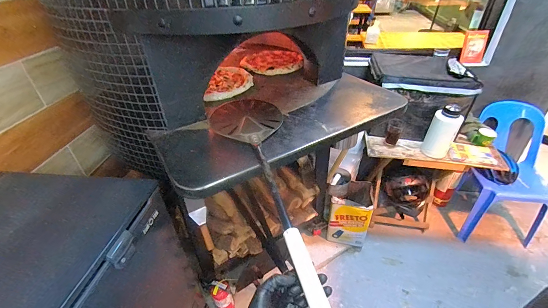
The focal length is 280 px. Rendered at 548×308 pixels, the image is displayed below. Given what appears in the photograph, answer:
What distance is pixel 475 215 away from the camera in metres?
1.69

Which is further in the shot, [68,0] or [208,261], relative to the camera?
[208,261]

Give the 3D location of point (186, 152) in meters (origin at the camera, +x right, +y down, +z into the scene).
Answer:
(-0.236, -0.003, 0.743)

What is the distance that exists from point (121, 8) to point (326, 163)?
109.6 cm

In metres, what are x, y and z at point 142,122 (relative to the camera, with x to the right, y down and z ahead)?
(-0.408, -0.096, 0.855)

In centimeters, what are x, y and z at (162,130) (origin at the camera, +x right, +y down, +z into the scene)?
(-34.8, -7.2, 85.5)

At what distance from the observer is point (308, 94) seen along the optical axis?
102.9 centimetres

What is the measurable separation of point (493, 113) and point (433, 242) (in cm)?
89.3

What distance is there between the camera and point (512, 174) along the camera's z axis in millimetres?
1629

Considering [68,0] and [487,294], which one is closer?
[68,0]

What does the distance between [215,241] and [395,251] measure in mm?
1194

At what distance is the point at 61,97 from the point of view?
1271 mm

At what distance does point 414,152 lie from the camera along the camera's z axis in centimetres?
149.8

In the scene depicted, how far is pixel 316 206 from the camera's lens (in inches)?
64.56

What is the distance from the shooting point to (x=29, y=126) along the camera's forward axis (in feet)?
3.73

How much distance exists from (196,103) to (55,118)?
856 millimetres

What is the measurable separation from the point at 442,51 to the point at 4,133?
2.22m

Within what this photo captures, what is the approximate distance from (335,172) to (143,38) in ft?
3.98

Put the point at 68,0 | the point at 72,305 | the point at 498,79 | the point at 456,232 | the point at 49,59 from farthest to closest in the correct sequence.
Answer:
the point at 456,232 > the point at 498,79 > the point at 49,59 > the point at 68,0 > the point at 72,305

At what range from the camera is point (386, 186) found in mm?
1885

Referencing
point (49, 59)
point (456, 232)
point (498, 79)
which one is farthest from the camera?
point (456, 232)

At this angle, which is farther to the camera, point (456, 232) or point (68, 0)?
point (456, 232)

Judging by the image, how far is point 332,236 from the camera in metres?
1.75
